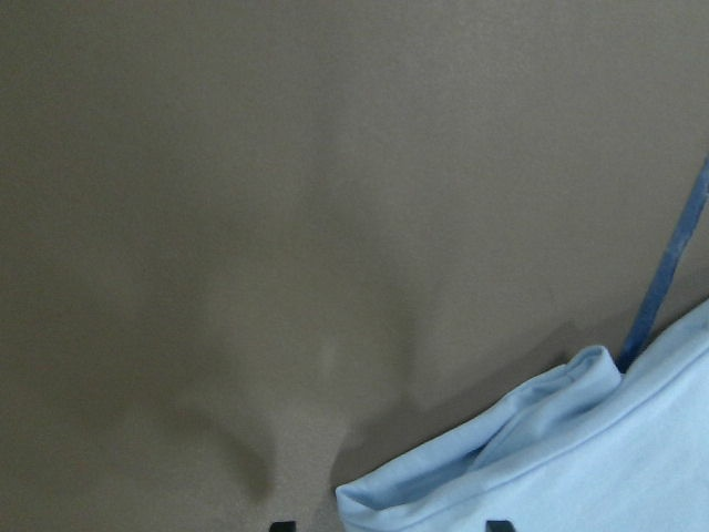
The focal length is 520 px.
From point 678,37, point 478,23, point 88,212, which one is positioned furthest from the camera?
point 678,37

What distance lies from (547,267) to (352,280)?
7.3cm

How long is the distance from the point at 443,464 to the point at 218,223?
0.110 m

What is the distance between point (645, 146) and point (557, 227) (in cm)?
4.7

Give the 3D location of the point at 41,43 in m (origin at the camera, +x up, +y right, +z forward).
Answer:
(0.057, -0.079, 0.129)

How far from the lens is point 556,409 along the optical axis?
0.179 metres

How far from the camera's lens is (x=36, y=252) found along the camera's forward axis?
13.5 cm

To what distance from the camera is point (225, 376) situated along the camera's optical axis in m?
0.154

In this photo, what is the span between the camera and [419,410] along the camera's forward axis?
17.6 centimetres

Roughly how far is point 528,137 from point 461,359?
0.260 feet

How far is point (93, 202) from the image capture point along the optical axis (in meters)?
0.137

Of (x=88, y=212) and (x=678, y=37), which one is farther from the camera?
(x=678, y=37)

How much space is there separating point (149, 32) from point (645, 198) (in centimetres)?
17.8

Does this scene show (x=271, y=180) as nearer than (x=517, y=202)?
Yes

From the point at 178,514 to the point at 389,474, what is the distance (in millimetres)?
67

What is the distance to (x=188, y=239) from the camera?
0.146 metres

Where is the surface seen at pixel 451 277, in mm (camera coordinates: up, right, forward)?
(-3, 32, 173)

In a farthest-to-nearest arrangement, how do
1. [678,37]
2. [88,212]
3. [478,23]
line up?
[678,37]
[478,23]
[88,212]

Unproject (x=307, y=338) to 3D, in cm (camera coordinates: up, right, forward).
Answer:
(-2.2, -1.5, 16.0)

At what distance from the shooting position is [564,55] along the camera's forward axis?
0.575ft

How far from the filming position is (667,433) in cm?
19.6

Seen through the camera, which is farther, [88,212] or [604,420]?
[604,420]

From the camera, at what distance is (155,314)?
14.6 cm
